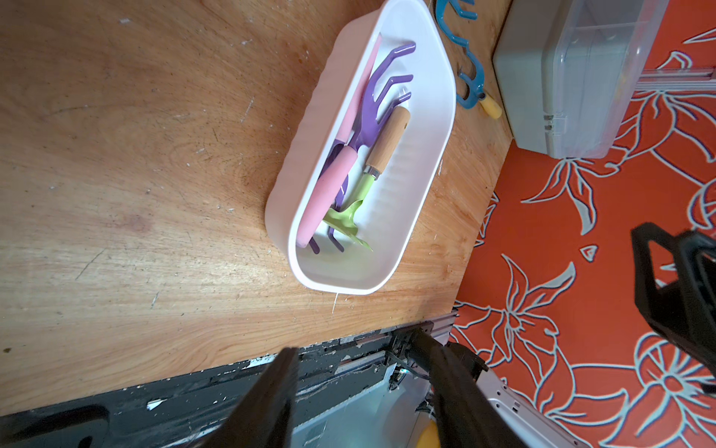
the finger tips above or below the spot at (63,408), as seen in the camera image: above
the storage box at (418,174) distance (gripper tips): 9.7 inches
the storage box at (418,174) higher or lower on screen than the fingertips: higher
